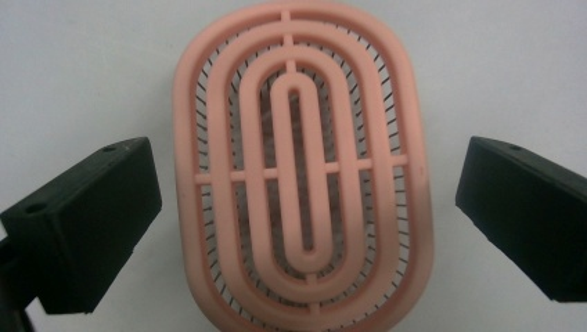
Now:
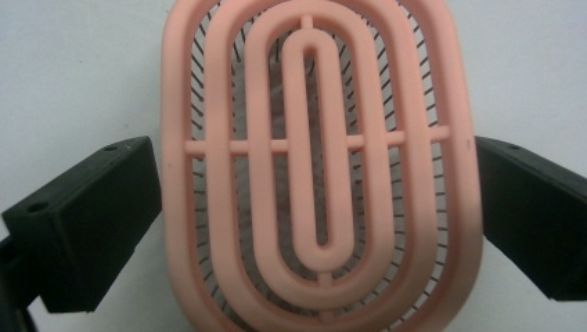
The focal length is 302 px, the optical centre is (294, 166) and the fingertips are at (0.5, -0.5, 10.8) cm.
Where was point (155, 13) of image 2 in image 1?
[160, 47]
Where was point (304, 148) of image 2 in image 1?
[291, 174]
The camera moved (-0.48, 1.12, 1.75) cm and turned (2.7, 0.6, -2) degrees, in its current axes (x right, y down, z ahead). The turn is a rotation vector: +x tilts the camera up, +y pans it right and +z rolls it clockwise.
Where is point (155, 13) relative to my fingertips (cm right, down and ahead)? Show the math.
Same point in image 1: (160, 47)
Lens distortion: small
Corrected for the turn = (160, 47) rotated by (-2.7, -0.6, 2) degrees = (163, 58)
Parallax in y = 58 - 13 = 45 px
Pixels from centre = 58 - 166 = -108 px
Depth = (focal length * move down - pixels from centre * move ahead) / parallax = (302 * 1.12 - (-108) * 1.75) / 45 = (338.24 - (-189)) / 45 = 527.24 / 45 = 11.7 cm
Right of the camera = (x - centre x) * depth / focal length = (155 - 294) * 11.7 / 302 = -5.4 cm
Down from the camera = (y - centre y) * depth / focal length = (13 - 166) * 11.7 / 302 = -5.9 cm
Offset = (right, down, depth) - fingertips = (-5.4, -5.9, 11.7) - (0.5, -0.5, 10.8) = (-5.9, -5.4, 0.9) cm
If I closed now, would that point be between the fingertips? no
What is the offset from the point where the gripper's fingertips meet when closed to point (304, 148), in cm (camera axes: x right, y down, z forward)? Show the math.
Same point in image 1: (291, 174)
Lens distortion: small
Corrected for the turn = (291, 174) rotated by (-2.7, -0.6, 2) degrees = (287, 188)
Parallax in y = 188 - 148 = 40 px
Pixels from centre = 188 - 166 = 22 px
Depth = (focal length * move down - pixels from centre * move ahead) / parallax = (302 * 1.12 - 22 * 1.75) / 40 = (338.24 - 38.5) / 40 = 299.74 / 40 = 7.5 cm
Right of the camera = (x - centre x) * depth / focal length = (304 - 294) * 7.5 / 302 = 0.2 cm
Down from the camera = (y - centre y) * depth / focal length = (148 - 166) * 7.5 / 302 = -0.4 cm
Offset = (right, down, depth) - fingertips = (0.2, -0.4, 7.5) - (0.5, -0.5, 10.8) = (-0.3, 0.1, -3.3) cm
If I closed now, would that point be between the fingertips? maybe
